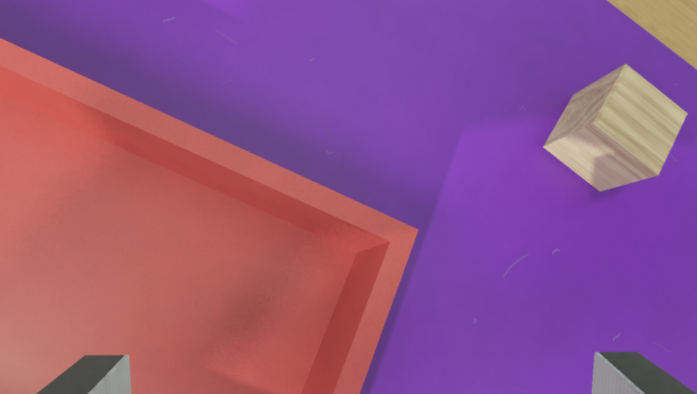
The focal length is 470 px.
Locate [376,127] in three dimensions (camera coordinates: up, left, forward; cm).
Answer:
(2.9, -1.1, 19.2)

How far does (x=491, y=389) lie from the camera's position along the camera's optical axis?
182 mm

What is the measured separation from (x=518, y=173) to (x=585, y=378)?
0.09m

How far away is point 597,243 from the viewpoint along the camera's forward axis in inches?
8.08

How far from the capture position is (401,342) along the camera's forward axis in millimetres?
177

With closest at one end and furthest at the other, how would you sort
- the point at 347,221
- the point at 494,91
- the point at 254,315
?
the point at 347,221 < the point at 254,315 < the point at 494,91

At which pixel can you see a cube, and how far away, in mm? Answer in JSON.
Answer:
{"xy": [616, 130], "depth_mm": 178}

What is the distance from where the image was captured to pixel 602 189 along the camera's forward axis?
0.21m

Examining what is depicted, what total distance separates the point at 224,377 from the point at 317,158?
85 millimetres

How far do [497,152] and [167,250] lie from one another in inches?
5.45

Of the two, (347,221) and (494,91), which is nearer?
(347,221)

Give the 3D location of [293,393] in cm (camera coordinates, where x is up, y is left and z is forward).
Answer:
(-6.7, 1.9, 16.2)

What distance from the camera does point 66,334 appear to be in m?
0.15

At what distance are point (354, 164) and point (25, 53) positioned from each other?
111mm

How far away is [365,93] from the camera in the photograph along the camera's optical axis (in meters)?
0.19

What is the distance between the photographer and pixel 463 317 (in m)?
0.18

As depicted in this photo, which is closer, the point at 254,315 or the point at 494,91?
the point at 254,315

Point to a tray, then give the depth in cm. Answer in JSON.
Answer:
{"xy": [147, 251], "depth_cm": 16.1}

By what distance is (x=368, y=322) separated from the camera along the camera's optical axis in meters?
0.13
